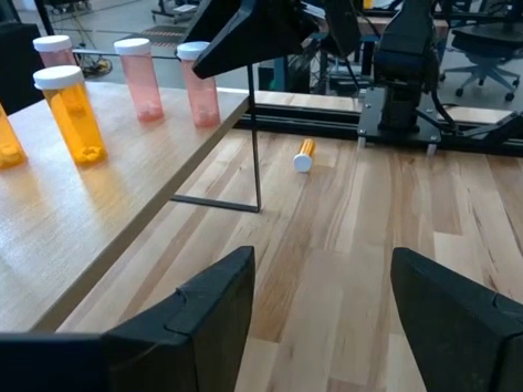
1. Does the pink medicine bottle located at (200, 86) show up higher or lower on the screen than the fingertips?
higher
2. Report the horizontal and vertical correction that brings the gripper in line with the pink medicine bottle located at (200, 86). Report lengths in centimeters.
left: 8.6 / up: 4.5
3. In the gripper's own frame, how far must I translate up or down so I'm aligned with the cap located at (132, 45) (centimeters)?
up: 7.5
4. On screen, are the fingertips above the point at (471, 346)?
yes
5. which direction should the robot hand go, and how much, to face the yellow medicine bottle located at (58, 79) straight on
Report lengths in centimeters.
left: 15.5 / up: 5.2
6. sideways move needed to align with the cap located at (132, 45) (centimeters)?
left: 14.0
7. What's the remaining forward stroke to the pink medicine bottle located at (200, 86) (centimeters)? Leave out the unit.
19.3
